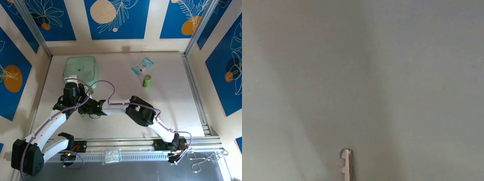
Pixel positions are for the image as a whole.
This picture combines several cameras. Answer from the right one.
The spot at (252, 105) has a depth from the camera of 5.2 in.
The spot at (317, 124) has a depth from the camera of 4.5 in.
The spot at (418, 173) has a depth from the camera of 3.7 in.
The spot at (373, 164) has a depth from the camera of 4.0 in.
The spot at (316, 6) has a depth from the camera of 4.7 in.
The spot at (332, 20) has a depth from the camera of 4.6 in.
